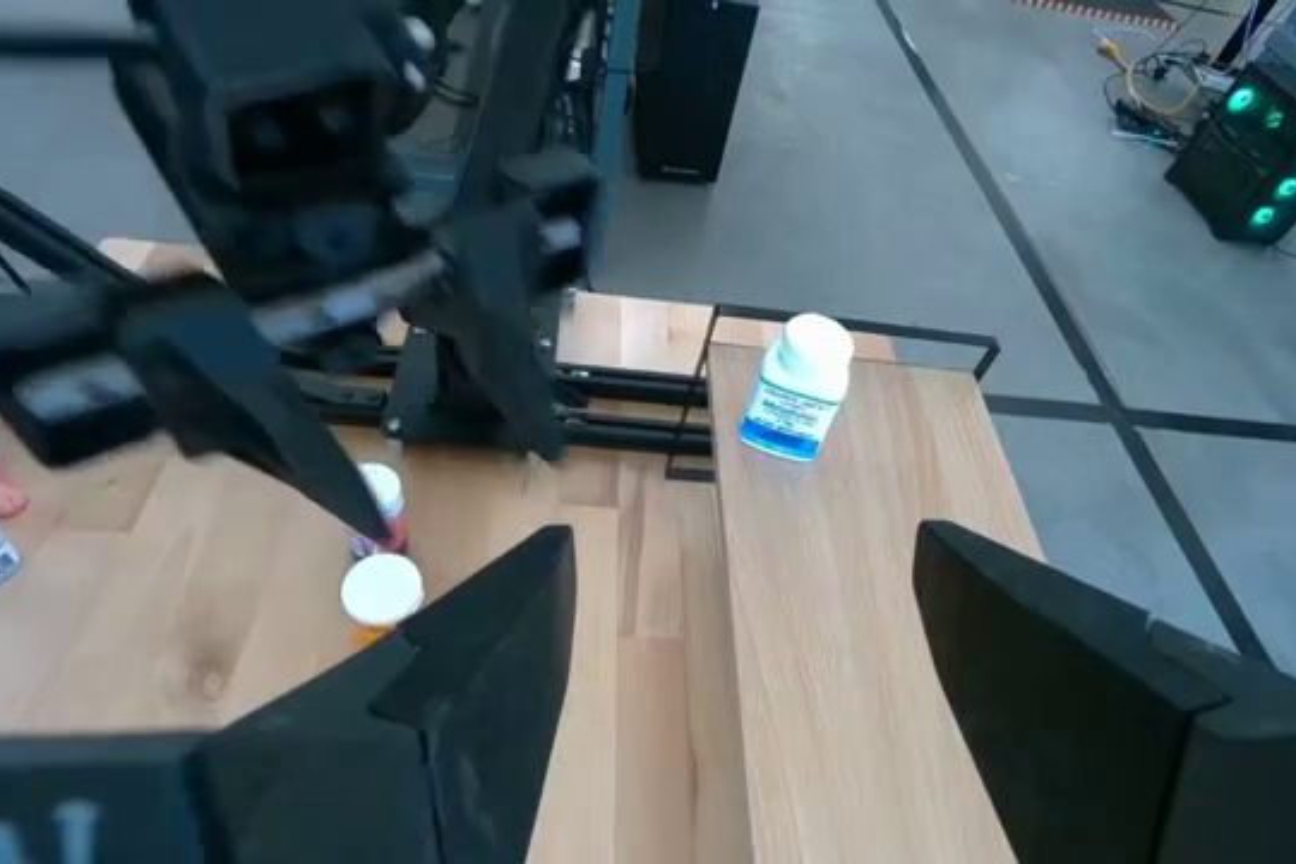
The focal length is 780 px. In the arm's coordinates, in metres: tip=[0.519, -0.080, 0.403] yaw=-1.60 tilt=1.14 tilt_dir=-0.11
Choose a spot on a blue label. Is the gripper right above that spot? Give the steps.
Blue label: at (802, 382)
Going straight down, the gripper lands: below the image
Offset right in the image: about 0.090 m
Offset up in the image: about 0.253 m
Image right, in the arm's axes = (cos(yaw), sin(yaw)) = (cos(-1.60), sin(-1.60)) = (-0.029, -1.000)
Image up, in the arm's axes = (-sin(yaw), cos(yaw)) = (1.000, -0.029)
Move = offset right * image right + offset up * image up = 0.090 * (-0.029, -1.000) + 0.253 * (1.000, -0.029) = (0.250, -0.097) m
New position = tip + move = (0.519, -0.080) + (0.250, -0.097) = (0.769, -0.177) m
Distance to move = sqrt(0.250^2 + (-0.097)^2) = 0.268 m
Lined up (within 0.02 m)? 0.268 >= 0.02, so no
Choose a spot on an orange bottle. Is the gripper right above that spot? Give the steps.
Orange bottle: at (380, 589)
Going straight down, the gripper lands: below the image
Offset right in the image: about -0.132 m
Offset up in the image: about 0.185 m
Image right, in the arm's axes = (cos(yaw), sin(yaw)) = (cos(-1.60), sin(-1.60)) = (-0.029, -1.000)
Image up, in the arm's axes = (-sin(yaw), cos(yaw)) = (1.000, -0.029)
Move = offset right * image right + offset up * image up = -0.132 * (-0.029, -1.000) + 0.185 * (1.000, -0.029) = (0.189, 0.127) m
New position = tip + move = (0.519, -0.080) + (0.189, 0.127) = (0.708, 0.047) m
Distance to move = sqrt(0.189^2 + 0.127^2) = 0.228 m
Lined up (within 0.02 m)? 0.228 >= 0.02, so no
